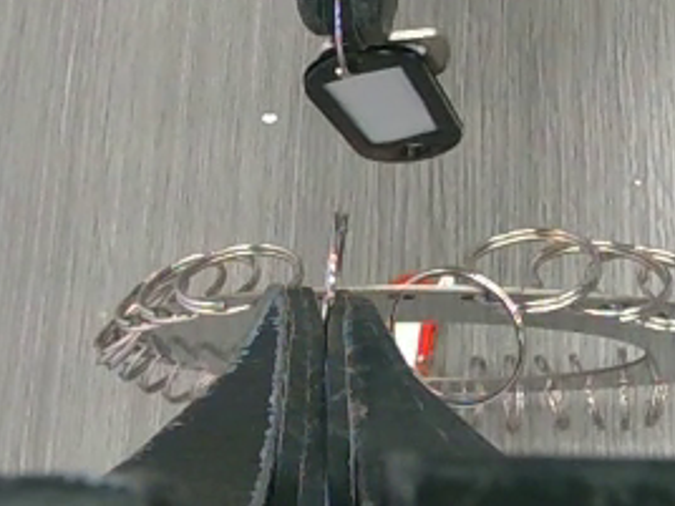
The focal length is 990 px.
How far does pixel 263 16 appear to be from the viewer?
14.78 inches

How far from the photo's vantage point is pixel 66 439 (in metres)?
0.36

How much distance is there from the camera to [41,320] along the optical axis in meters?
0.38

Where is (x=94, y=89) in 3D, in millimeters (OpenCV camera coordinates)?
(-97, -66, 394)

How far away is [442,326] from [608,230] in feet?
0.20

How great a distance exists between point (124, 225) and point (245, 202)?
0.05 metres

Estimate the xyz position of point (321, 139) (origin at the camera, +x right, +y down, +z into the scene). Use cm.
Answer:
(-0.6, -4.1, 35.6)

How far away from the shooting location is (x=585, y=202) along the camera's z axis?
0.32 meters

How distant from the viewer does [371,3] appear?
0.483 feet

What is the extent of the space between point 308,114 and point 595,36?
105 millimetres

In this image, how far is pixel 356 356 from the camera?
0.366 feet

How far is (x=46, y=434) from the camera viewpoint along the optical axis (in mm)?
365

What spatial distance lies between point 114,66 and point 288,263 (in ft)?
0.38

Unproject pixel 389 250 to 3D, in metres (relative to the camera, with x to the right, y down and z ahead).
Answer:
(0.018, -0.001, 0.338)

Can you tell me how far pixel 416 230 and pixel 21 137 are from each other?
17.2 centimetres

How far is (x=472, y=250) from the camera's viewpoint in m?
0.32

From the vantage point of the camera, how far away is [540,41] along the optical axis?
0.34 meters
